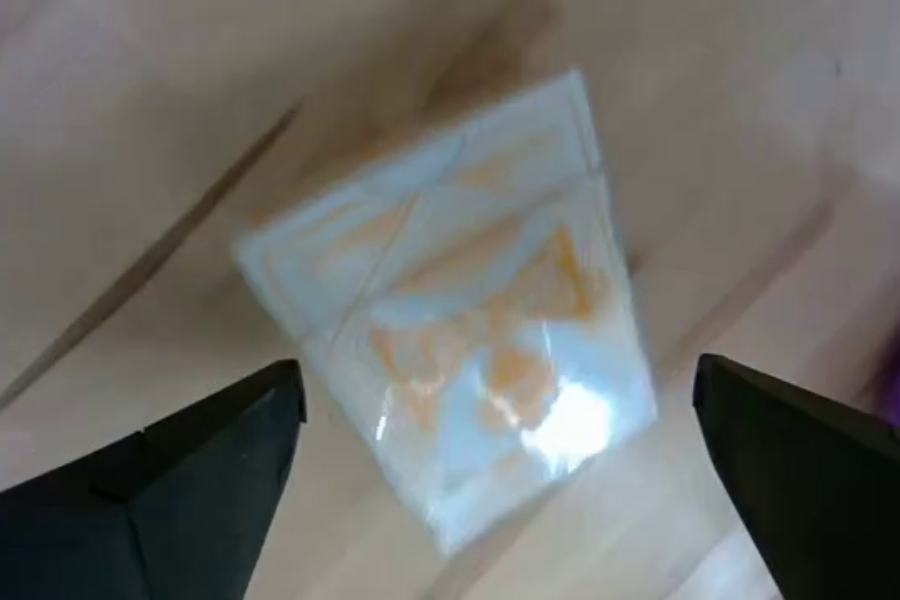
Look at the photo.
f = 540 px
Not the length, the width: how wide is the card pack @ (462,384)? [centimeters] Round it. About 7 cm across.
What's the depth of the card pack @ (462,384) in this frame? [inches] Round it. Around 4 in.
